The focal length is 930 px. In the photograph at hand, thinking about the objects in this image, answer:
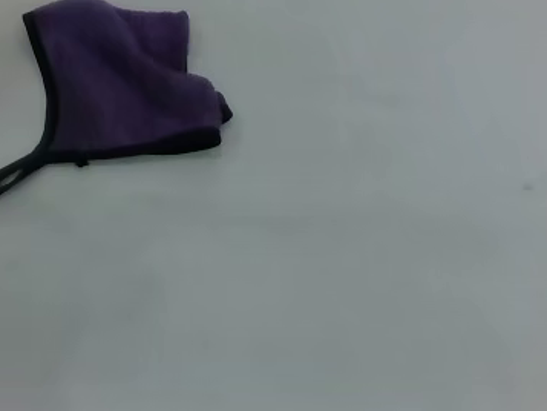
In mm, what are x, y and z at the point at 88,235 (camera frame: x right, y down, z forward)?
(-107, 17, 533)

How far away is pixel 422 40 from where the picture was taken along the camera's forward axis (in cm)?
63.5

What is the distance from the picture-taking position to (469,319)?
521 mm

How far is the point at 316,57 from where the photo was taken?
2.038 ft

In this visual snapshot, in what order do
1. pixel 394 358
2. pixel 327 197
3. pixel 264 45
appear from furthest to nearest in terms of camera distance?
pixel 264 45, pixel 327 197, pixel 394 358

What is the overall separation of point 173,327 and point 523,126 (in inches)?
10.16

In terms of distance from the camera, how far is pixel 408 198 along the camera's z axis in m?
0.564

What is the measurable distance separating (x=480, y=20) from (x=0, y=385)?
39.4 cm

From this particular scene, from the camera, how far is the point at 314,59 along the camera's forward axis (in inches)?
24.41

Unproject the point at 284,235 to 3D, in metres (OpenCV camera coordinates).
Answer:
(0.006, 0.017, 0.543)

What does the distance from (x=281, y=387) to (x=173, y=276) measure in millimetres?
88

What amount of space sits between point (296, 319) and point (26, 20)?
0.893ft

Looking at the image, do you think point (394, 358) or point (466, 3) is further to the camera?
point (466, 3)

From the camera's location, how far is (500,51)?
2.080 feet

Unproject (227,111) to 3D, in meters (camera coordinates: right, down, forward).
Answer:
(-0.029, -0.059, 0.580)

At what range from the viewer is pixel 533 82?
2.038 feet

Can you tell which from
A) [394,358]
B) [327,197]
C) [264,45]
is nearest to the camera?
[394,358]

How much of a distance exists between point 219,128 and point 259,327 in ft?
0.427

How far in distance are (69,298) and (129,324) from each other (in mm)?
37

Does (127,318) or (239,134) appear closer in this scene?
(127,318)

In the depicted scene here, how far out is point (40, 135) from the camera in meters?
0.570

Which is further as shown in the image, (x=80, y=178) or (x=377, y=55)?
(x=377, y=55)

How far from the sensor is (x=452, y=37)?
25.13 inches
